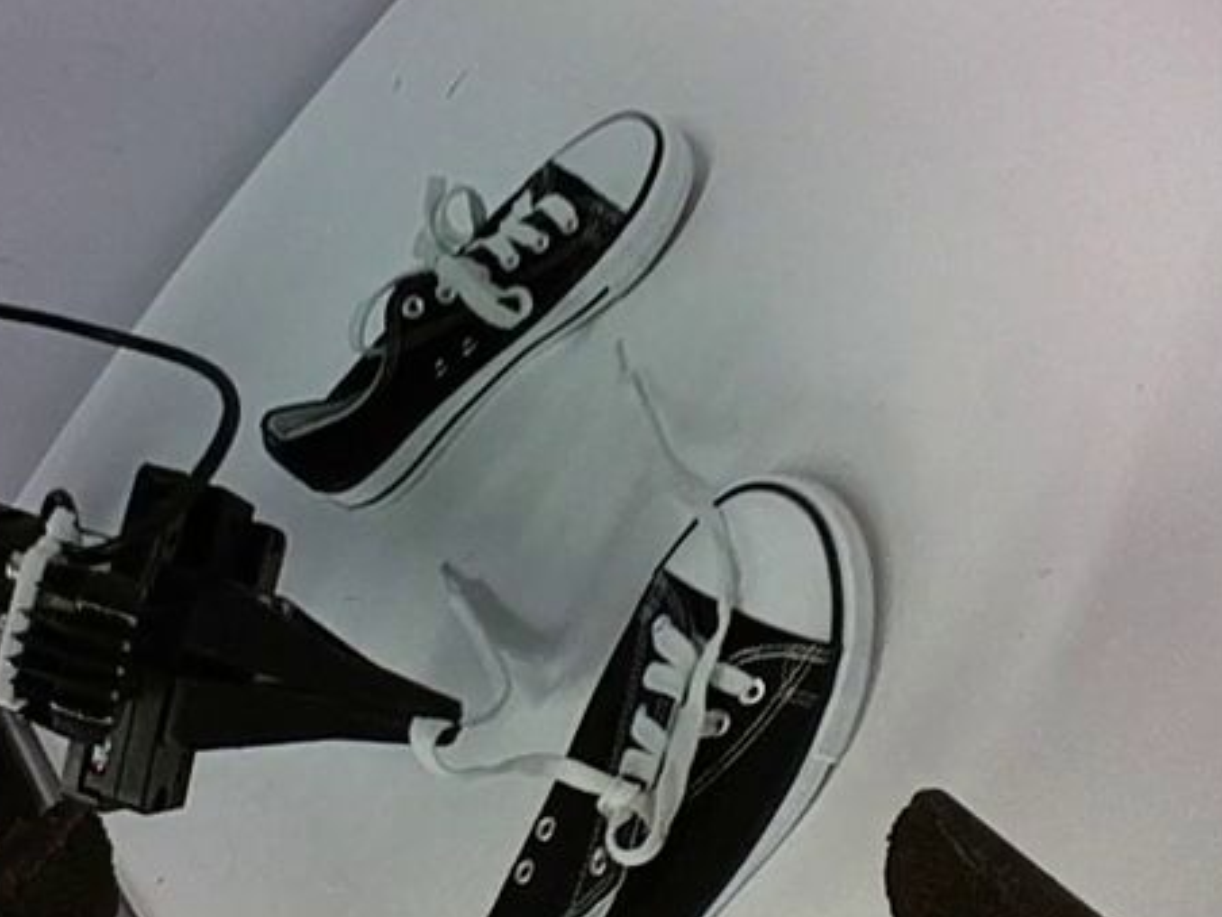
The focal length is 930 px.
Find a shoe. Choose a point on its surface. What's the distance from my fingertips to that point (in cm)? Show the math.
Where the fingertips would meet: at (523, 851), depth ~ 9.4 cm
Shoe: at (525, 274), depth ~ 43.9 cm
Ahead = object depth - fingertip depth = 43.9 - 9.4 = 34.5 cm
Right of the fingertips ~ 0.9 cm
Down from the fingertips ~ -10.3 cm
Total distance = sqrt(ahead**2 + right**2 + down**2) = sqrt(34.5**2 + 0.9**2 + (-10.3)**2) = 36.0 cm
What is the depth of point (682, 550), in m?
0.330
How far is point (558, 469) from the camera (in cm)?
42.0
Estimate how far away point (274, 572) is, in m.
0.299
